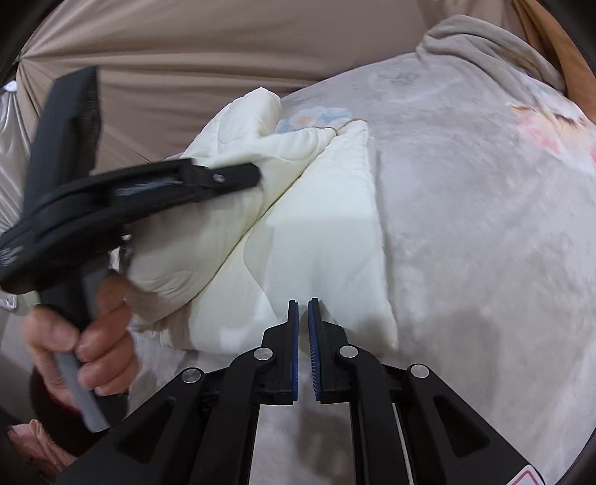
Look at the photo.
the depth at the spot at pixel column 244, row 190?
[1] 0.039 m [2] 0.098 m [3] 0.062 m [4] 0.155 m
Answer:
4
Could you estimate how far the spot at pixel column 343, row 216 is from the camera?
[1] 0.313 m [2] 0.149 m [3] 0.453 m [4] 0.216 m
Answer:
2
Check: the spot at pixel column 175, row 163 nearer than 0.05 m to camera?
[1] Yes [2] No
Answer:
2
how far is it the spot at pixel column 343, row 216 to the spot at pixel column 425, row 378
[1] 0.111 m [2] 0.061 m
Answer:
1
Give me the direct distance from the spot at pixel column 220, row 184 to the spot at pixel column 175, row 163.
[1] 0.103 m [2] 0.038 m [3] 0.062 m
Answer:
2
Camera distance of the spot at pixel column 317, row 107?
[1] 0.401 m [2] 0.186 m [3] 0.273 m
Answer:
1
